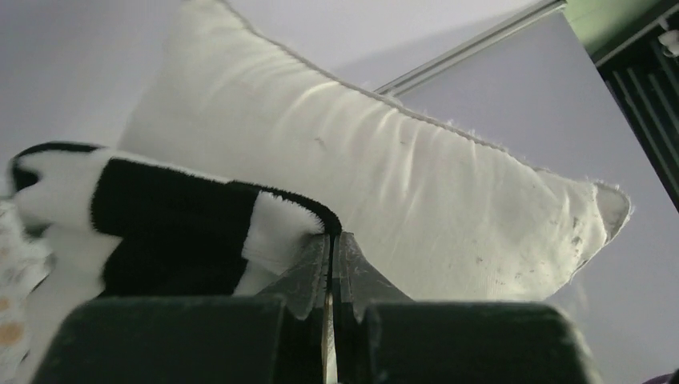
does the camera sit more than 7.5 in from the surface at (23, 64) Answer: yes
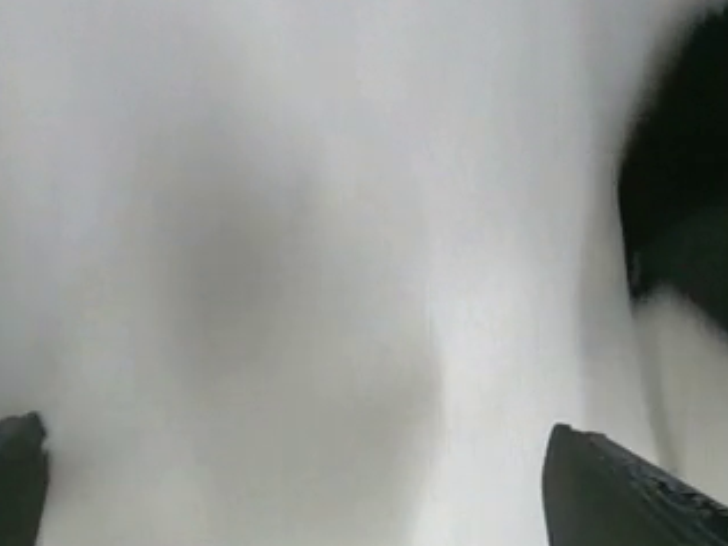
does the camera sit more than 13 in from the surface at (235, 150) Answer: no
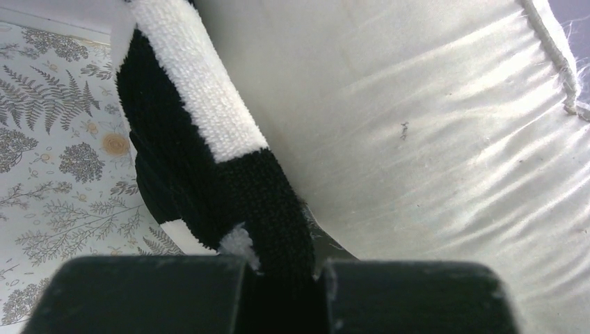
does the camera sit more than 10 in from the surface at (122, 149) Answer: yes
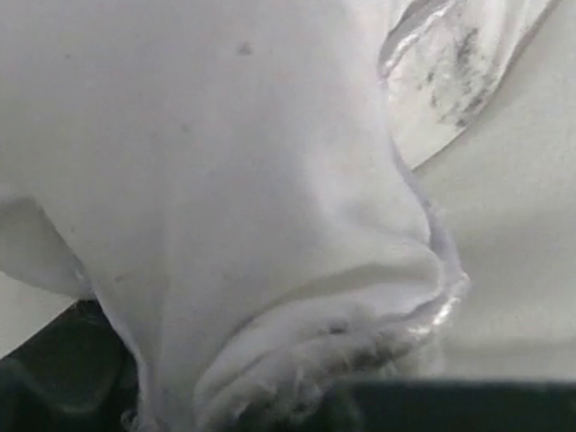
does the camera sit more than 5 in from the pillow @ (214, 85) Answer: no
